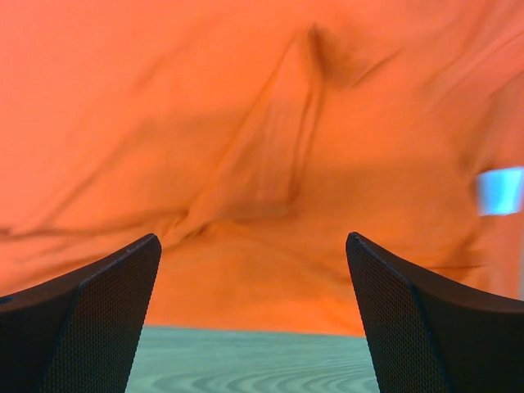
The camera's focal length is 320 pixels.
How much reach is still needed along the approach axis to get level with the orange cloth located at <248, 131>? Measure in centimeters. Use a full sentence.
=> Along the tool axis, the orange cloth located at <248, 131> sits beyond the tool tip by 9 centimeters.
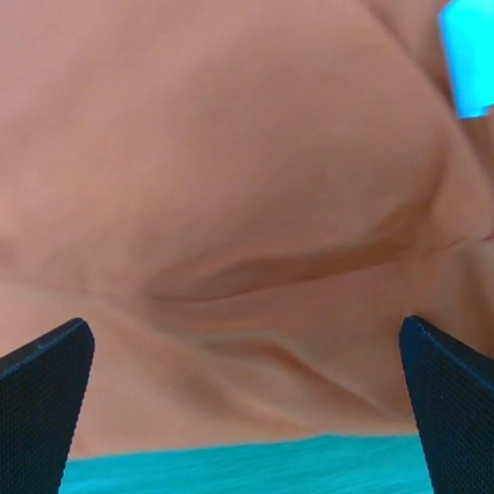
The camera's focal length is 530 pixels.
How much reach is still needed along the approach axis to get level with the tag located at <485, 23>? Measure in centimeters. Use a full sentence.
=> Along the tool axis, the tag located at <485, 23> sits beyond the tool tip by 4 centimeters.
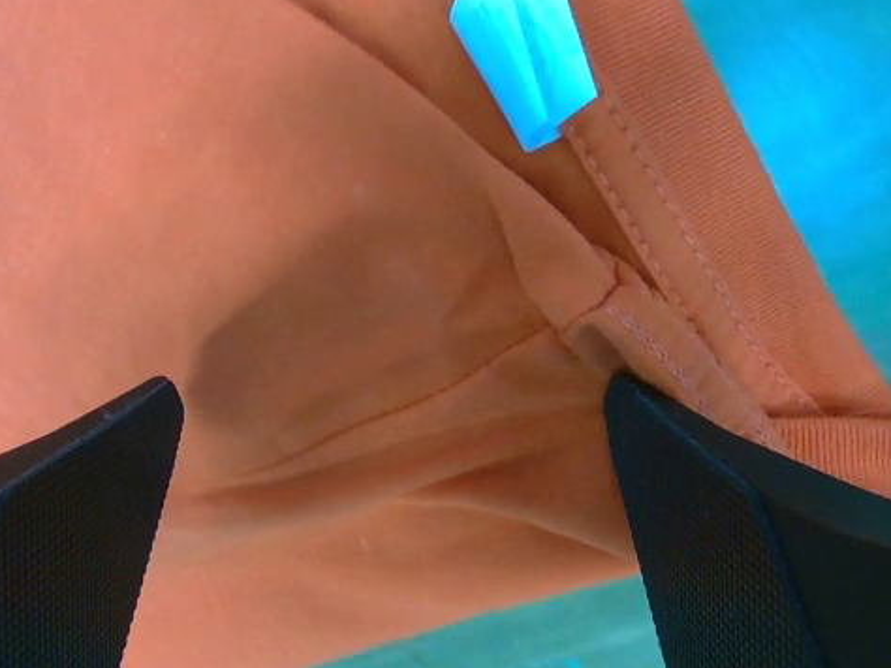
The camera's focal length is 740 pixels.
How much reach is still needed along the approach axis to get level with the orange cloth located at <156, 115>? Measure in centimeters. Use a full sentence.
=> Along the tool axis, the orange cloth located at <156, 115> sits beyond the tool tip by 4 centimeters.
